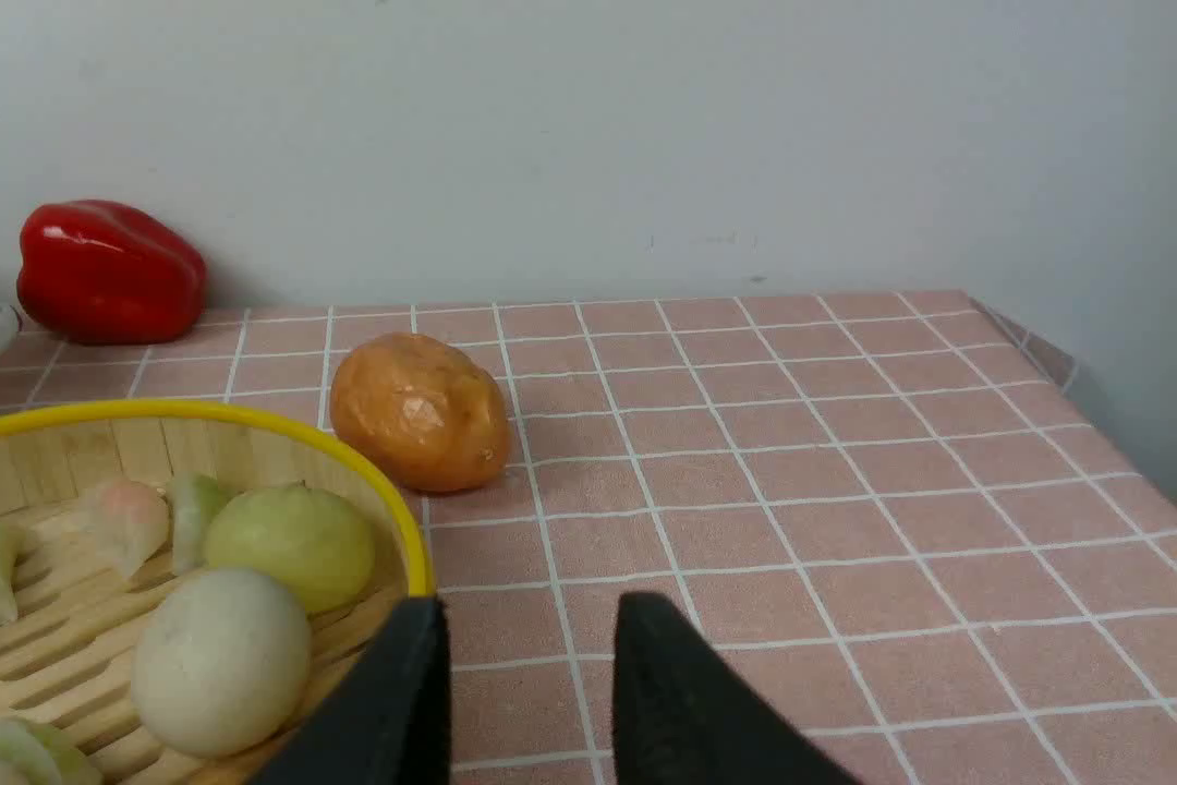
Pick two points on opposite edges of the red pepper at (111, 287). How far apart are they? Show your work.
Actual size ≈ 7.5 cm
Edge pixels: (111, 202), (111, 343)
Size in the image = 343 − 202 = 141 px
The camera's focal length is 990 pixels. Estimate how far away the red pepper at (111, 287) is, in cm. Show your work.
Depth = focal length × actual size ÷ size in the image = 990 × 7.5 ÷ 141 = 52.7 cm
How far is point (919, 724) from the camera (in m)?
0.321
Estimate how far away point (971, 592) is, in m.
0.374
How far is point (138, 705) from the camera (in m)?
0.269
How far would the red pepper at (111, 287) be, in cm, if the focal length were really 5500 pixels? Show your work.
Depth = focal length × actual size ÷ size in the image = 5500 × 7.5 ÷ 141 = 292.6 cm
